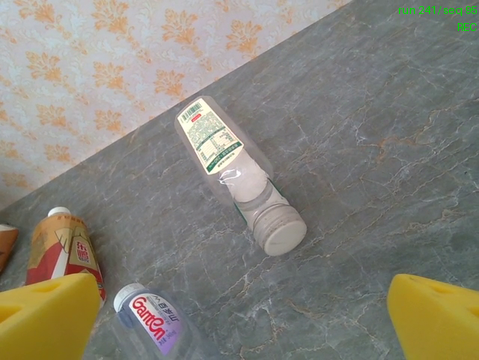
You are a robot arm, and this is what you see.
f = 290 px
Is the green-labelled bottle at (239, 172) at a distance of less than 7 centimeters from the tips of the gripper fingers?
Nope

